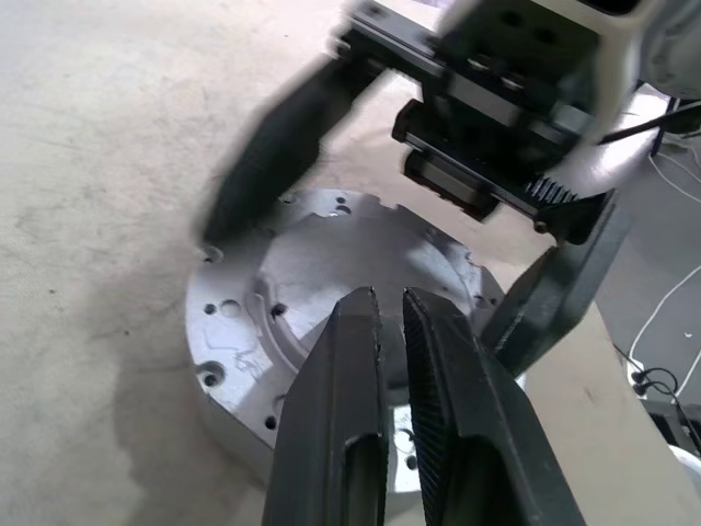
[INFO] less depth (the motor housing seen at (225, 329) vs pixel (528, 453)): pixel (528, 453)
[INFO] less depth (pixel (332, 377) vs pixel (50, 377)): pixel (332, 377)
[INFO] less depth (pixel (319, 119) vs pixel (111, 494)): pixel (111, 494)
